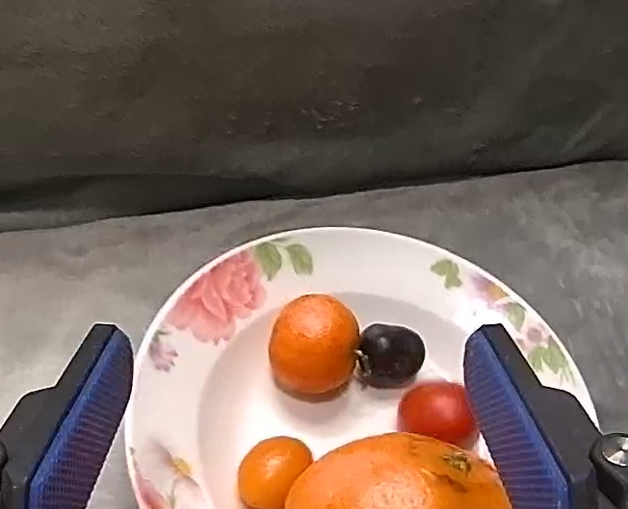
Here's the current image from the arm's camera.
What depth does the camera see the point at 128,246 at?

About 26.0 centimeters

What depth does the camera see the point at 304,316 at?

About 21.5 centimeters

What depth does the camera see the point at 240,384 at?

About 21.9 centimeters

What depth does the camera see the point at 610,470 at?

About 7.4 centimeters

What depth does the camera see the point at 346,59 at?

About 25.9 centimeters

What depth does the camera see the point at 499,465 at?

About 10.0 centimeters

